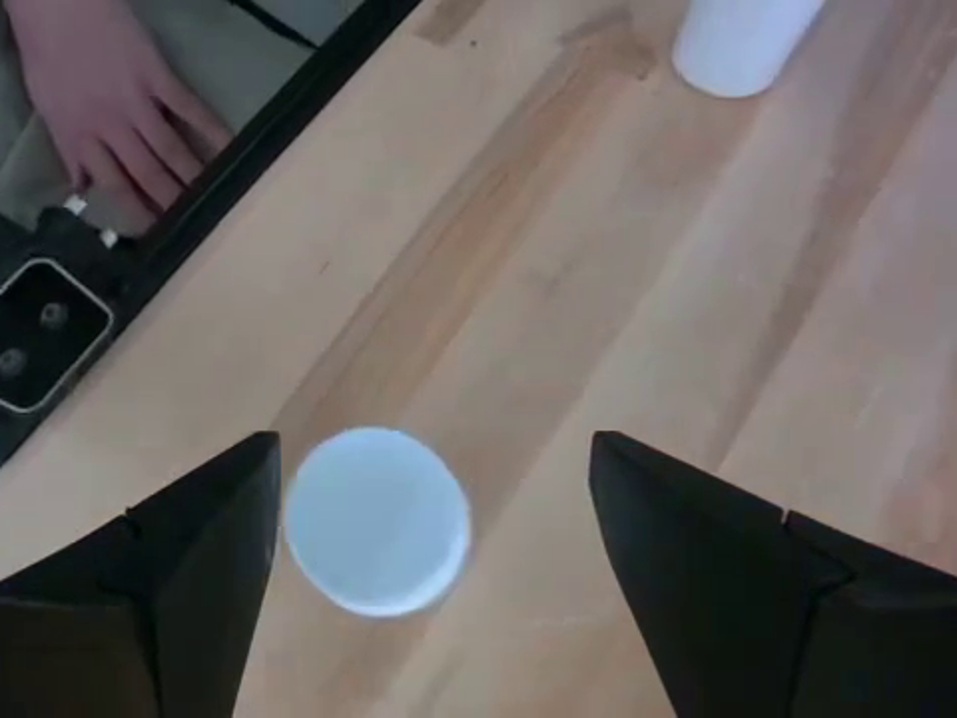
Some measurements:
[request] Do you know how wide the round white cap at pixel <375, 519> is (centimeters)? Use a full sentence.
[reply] The round white cap at pixel <375, 519> is approximately 4.3 cm in width.
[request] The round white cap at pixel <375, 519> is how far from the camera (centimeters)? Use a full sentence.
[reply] The round white cap at pixel <375, 519> lies at roughly 14.1 cm from the camera.
